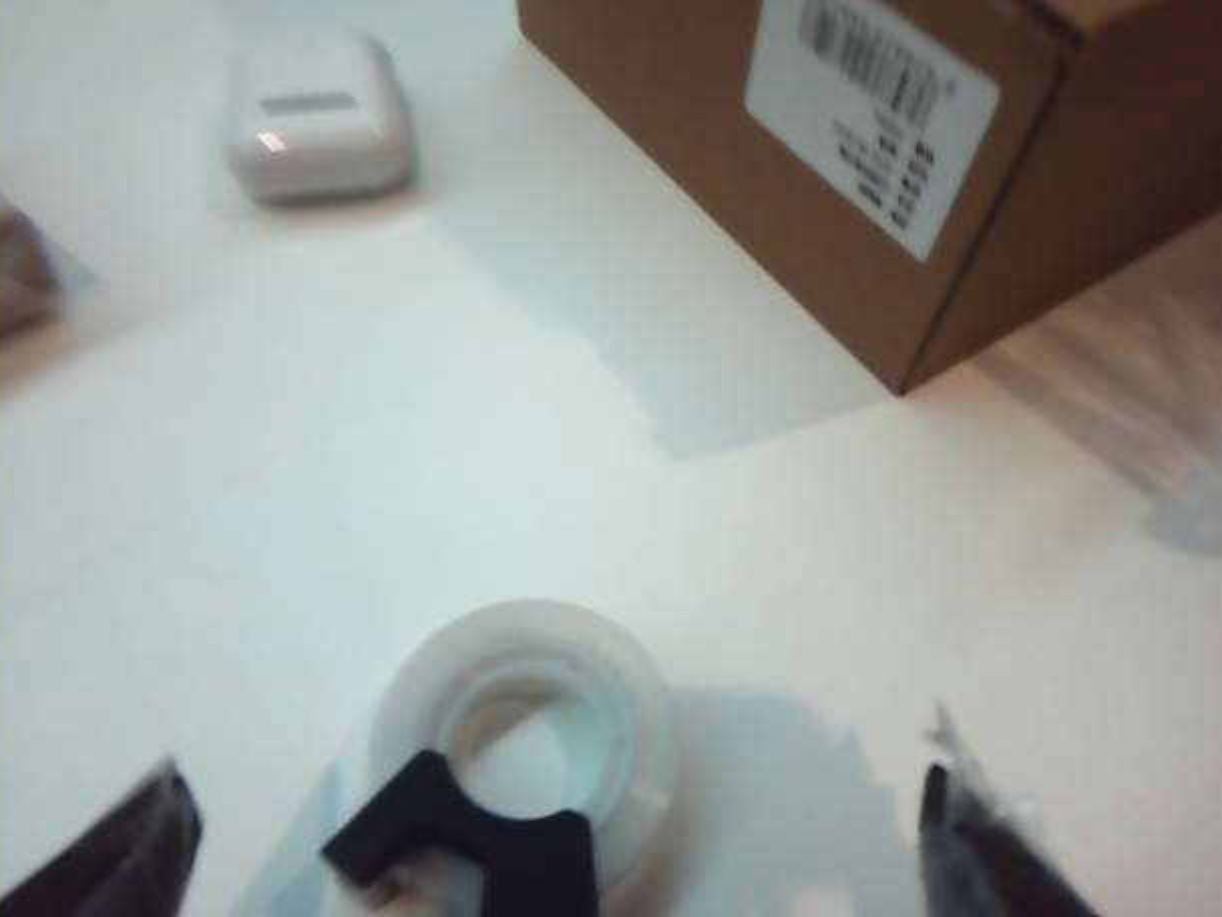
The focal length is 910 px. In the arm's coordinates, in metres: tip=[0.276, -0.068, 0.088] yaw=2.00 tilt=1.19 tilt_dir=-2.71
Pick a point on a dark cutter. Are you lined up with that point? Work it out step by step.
Dark cutter: pixel (475, 847)
Where the gripper would land if lowered straight down: (570, 891)
Error right in the picture: about -0.014 m
Error up in the picture: about 0.006 m
Picture right, in the arm's axes = (cos(yaw), sin(yaw)) = (cos(2.00), sin(2.00)) = (-0.416, 0.909)
Picture up, in the arm's axes = (-sin(yaw), cos(yaw)) = (-0.909, -0.416)
Move = error right * picture right + error up * picture up = -0.014 * (-0.416, 0.909) + 0.006 * (-0.909, -0.416) = (0.000, -0.015) m
Target = tip + move = (0.276, -0.068) + (0.000, -0.015) = (0.276, -0.083) m
Distance to move = sqrt(0.000^2 + (-0.015)^2) = 0.015 m
Lined up (within 0.02 m)? 0.015 < 0.02, so yes
